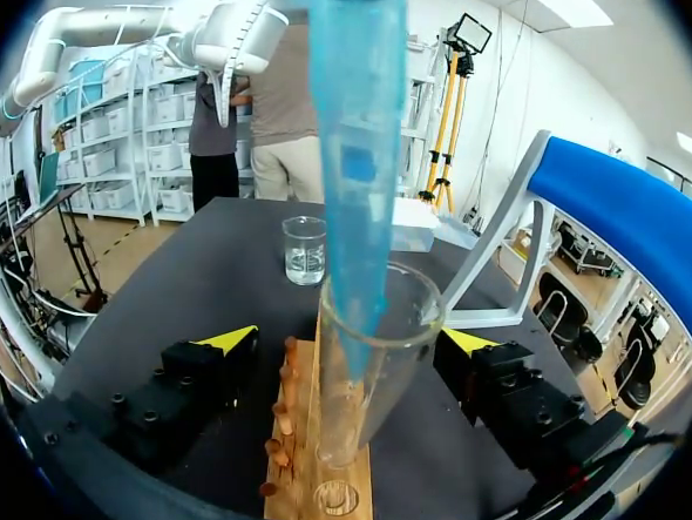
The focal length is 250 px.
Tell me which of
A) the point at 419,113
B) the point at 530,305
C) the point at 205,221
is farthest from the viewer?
the point at 419,113

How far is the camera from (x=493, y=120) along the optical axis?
183.1cm

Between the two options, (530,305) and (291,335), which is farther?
(530,305)

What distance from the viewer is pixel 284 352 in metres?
0.257

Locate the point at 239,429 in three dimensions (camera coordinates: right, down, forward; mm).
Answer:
(-96, 155, 171)

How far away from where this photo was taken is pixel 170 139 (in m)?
1.790

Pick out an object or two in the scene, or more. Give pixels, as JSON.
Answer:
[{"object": "wooden rack", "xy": [289, 486]}]

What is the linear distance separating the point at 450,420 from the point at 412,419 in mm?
41

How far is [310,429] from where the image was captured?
0.169 metres

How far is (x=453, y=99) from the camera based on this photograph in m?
1.710

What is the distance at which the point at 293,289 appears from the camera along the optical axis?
13.65 inches

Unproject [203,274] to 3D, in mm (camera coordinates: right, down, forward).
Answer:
(-224, 25, 343)

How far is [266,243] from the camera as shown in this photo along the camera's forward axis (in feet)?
1.450

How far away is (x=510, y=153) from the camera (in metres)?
2.016

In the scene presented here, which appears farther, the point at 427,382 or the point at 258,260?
the point at 258,260

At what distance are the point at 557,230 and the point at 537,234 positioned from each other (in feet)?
9.961

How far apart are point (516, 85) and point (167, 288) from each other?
3.004 meters

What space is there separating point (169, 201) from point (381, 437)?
2422mm
